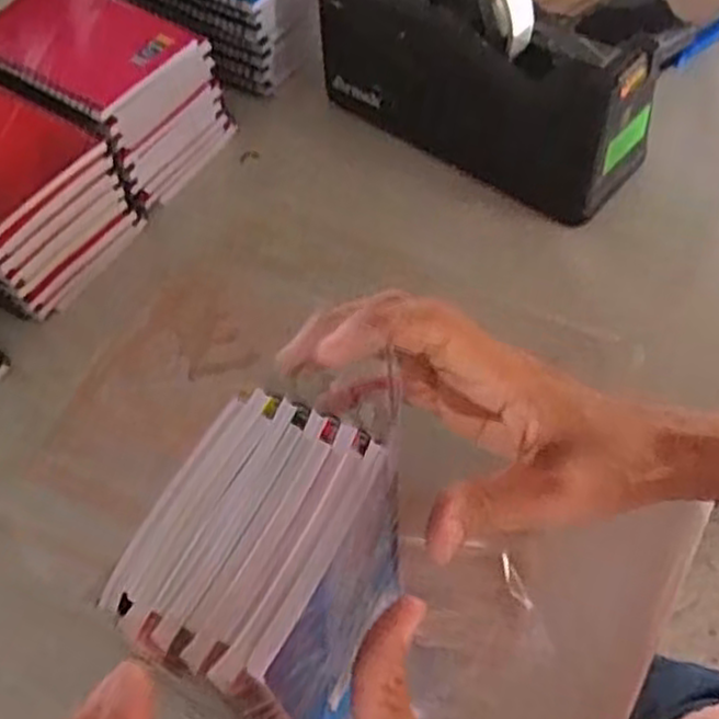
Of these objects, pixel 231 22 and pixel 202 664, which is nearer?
pixel 202 664

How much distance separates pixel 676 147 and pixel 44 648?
17.49 inches

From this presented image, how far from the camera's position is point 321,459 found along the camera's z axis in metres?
0.271

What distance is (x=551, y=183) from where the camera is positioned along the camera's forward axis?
48.3cm

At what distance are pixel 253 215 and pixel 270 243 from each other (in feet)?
0.082

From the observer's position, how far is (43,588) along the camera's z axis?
1.257 feet

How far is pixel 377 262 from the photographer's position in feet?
1.595

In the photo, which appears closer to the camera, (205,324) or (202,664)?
(202,664)

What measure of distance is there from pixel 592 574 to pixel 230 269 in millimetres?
258

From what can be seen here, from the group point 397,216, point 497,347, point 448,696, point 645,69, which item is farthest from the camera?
point 397,216

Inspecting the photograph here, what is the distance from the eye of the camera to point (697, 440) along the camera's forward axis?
328 mm

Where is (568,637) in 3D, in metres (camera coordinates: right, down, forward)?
(0.091, 0.122, 0.368)

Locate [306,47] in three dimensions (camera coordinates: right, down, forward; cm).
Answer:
(-3.6, -21.1, 55.9)

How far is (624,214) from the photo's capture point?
49.1 cm

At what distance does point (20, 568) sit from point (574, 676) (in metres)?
0.259

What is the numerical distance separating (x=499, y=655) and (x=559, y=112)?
0.285 metres

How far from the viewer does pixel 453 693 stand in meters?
0.358

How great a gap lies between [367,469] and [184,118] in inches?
12.68

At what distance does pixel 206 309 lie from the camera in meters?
0.465

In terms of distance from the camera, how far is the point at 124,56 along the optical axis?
1.555ft

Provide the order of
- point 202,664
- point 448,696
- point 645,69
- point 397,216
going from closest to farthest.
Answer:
point 202,664
point 448,696
point 645,69
point 397,216

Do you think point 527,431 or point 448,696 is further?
point 448,696

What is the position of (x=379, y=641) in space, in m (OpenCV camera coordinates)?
(0.006, 0.085, 0.250)
